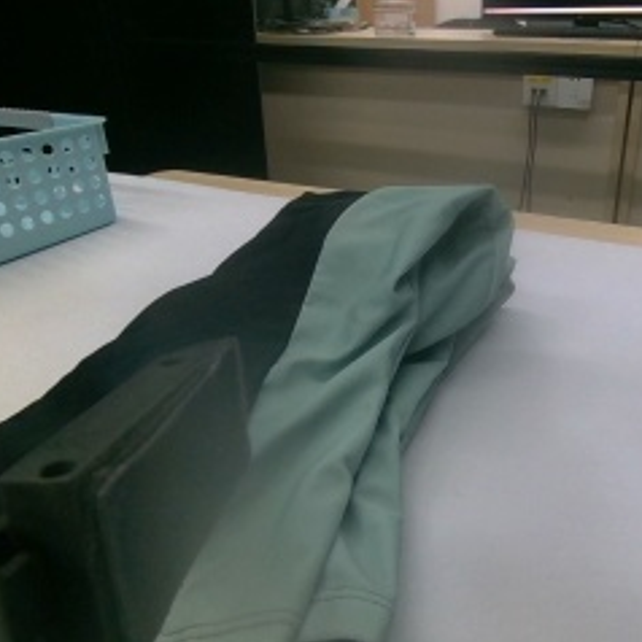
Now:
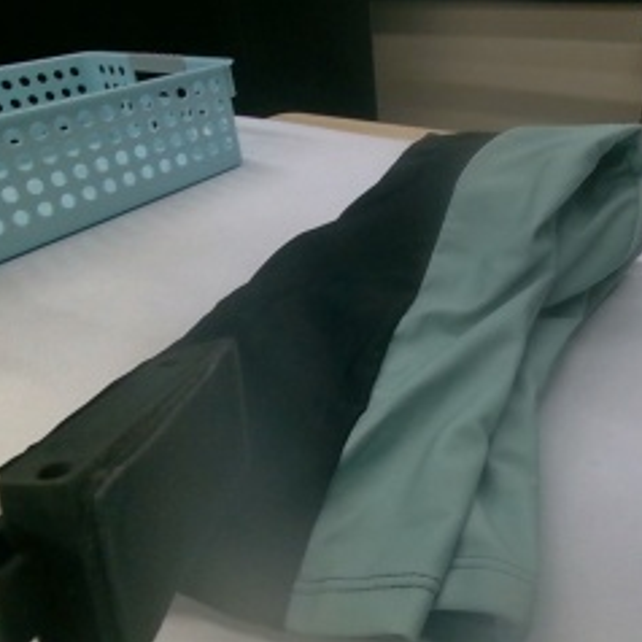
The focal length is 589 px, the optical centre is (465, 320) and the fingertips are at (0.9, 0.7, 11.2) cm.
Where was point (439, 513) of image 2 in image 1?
[303, 550]
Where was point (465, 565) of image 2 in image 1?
[326, 597]
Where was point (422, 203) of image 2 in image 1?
[293, 258]
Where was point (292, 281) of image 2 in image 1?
[162, 336]
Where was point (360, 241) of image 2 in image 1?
[231, 295]
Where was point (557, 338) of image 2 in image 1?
[422, 381]
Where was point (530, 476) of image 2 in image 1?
[393, 509]
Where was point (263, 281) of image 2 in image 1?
[131, 337]
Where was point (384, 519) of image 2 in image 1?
[249, 561]
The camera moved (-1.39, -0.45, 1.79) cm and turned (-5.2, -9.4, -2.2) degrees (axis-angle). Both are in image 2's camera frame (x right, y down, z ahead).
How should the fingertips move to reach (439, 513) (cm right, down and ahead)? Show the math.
In image 1: (303, 550)
Lens distortion: small
With the camera's turn undone = (303, 550) rotated by (5.2, 9.4, 2.2) degrees = (399, 480)
Shift in x = 399 - 439 = -40 px
Pixels from centre = 399 - 465 = -66 px
Depth = (focal length * move right - pixels from centre * move ahead) / shift = (589 * (-1.39) - (-66) * 1.79) / (-40) = (-818.71 - (-118.14)) / (-40) = -700.57 / (-40) = 17.5 cm
Right of the camera = (x - centre x) * depth / focal length = (439 - 465) * 17.5 / 589 = -0.8 cm
Down from the camera = (y - centre y) * depth / focal length = (513 - 320) * 17.5 / 589 = 5.7 cm
Offset = (right, down, depth) - fingertips = (-0.8, 5.7, 17.5) - (0.9, 0.7, 11.2) = (-1.7, 5.0, 6.3) cm
Would closing now pinch that exact spot? no
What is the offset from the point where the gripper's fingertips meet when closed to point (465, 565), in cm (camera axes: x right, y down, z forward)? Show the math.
In image 1: (326, 597)
Lens distortion: small
With the camera's turn undone = (326, 597) rotated by (5.2, 9.4, 2.2) degrees = (419, 525)
Shift in x = 419 - 465 = -46 px
Pixels from centre = 419 - 465 = -46 px
Depth = (focal length * move right - pixels from centre * move ahead) / shift = (589 * (-1.39) - (-46) * 1.79) / (-46) = (-818.71 - (-82.34)) / (-46) = -736.37 / (-46) = 16.0 cm
Right of the camera = (x - centre x) * depth / focal length = (465 - 465) * 16.0 / 589 = 0.0 cm
Down from the camera = (y - centre y) * depth / focal length = (565 - 320) * 16.0 / 589 = 6.7 cm
Offset = (right, down, depth) - fingertips = (0.0, 6.7, 16.0) - (0.9, 0.7, 11.2) = (-0.9, 6.0, 4.8) cm
Would closing now pinch that exact spot? no
